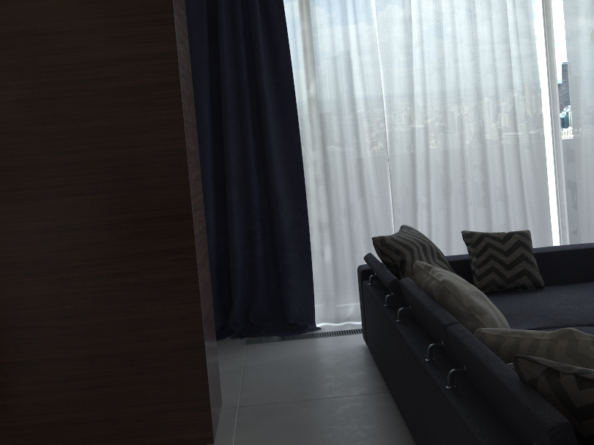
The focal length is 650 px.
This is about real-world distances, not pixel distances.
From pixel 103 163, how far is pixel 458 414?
1727 mm

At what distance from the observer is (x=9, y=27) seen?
8.75ft

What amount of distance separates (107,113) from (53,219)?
51cm

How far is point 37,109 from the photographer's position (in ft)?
8.88

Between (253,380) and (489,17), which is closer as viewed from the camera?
(253,380)

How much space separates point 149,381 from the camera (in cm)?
285

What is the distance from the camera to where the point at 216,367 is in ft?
10.5

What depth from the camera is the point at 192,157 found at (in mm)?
2916

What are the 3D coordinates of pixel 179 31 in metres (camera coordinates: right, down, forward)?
(-0.52, -0.85, 2.83)

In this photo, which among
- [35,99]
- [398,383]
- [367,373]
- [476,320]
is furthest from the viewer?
[367,373]

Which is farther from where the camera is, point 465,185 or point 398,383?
point 465,185

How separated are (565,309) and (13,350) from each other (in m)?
2.60

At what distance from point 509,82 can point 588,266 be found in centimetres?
135

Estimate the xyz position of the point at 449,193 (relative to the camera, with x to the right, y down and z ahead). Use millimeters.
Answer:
(1059, -203, 4502)

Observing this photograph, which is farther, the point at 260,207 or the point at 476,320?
the point at 260,207

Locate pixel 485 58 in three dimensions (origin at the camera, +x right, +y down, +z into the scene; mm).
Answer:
(1323, -1149, 4482)

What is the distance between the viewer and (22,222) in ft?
9.04

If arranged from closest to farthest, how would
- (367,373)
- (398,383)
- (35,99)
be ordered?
(35,99)
(398,383)
(367,373)

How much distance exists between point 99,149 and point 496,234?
2.37 meters

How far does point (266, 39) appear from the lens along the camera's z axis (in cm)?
434

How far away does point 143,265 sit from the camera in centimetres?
279

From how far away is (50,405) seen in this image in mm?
2843

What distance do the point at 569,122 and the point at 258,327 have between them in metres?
2.68
